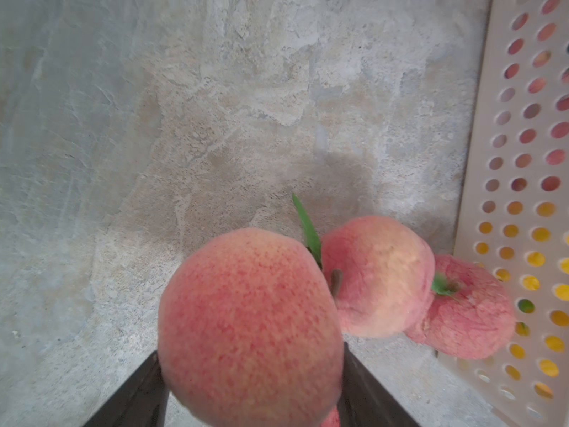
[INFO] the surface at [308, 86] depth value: 164 mm
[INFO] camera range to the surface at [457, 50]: 200 mm
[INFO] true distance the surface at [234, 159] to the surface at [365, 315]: 110 mm
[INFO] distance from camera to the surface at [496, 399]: 181 mm
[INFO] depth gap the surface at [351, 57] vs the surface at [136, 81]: 44 mm
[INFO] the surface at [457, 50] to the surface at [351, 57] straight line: 89 mm
